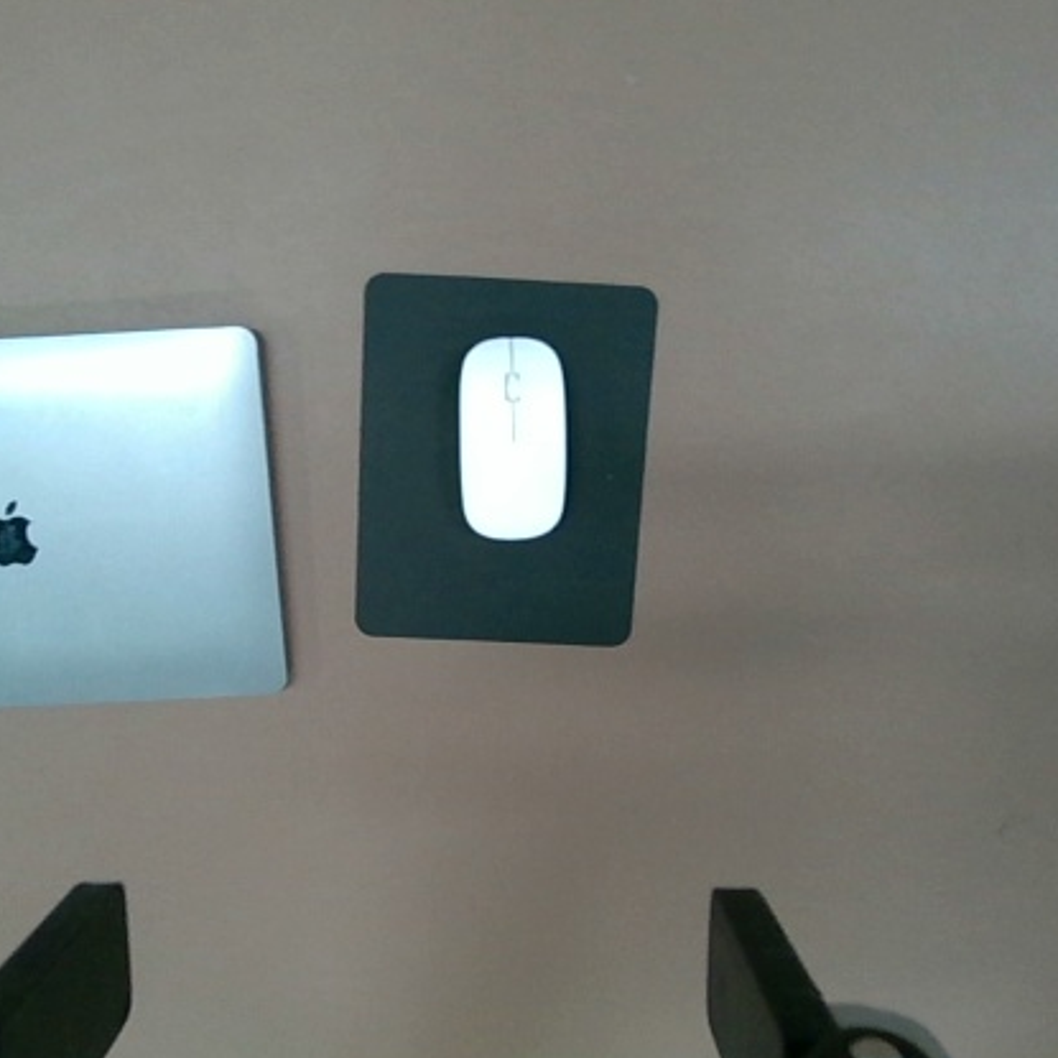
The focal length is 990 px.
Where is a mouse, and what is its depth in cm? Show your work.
Pixel: (513, 398)
Endpoints: (513, 337), (513, 539)
Size in the image = 539 − 337 = 202 px
Actual size ≈ 11.2 cm
Distance = focal length × actual size / size in the image = 990 × 11.2 / 202 = 54.9 cm
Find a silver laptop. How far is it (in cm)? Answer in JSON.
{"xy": [26, 521], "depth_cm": 56.1}
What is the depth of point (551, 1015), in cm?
64.5
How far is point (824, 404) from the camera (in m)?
0.570
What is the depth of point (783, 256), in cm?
55.3
